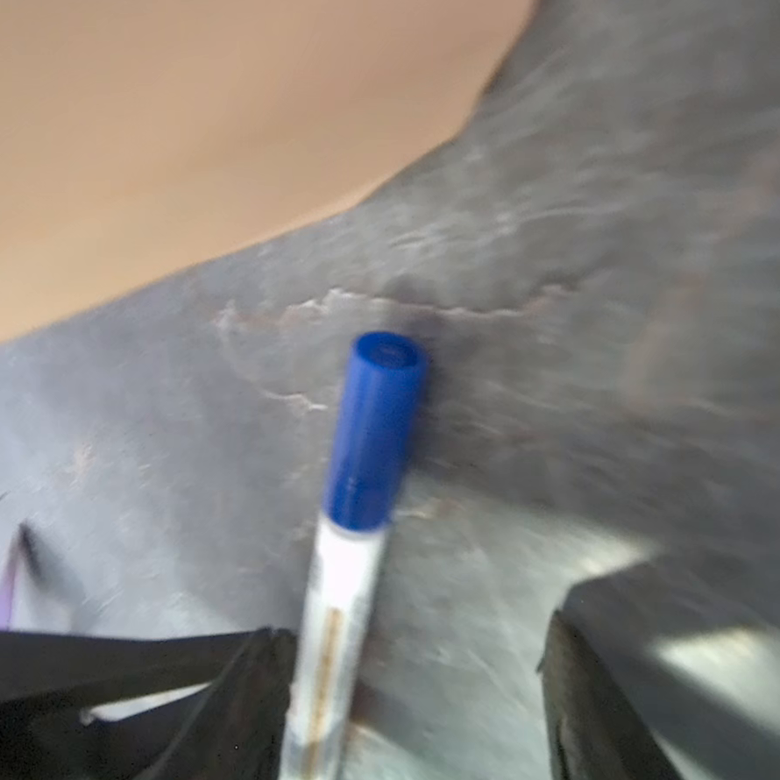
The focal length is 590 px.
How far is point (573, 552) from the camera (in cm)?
9.3
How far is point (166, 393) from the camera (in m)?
0.18
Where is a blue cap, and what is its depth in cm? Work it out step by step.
Pixel: (390, 362)
Edges: (350, 529), (395, 334)
Size in the image = √((395 - 350)² + (529 - 334)²) = 200 px
Actual size ≈ 3.6 cm
Distance = focal length · actual size / size in the image = 590 · 3.6 / 200 = 10.6 cm
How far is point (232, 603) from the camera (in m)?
0.18
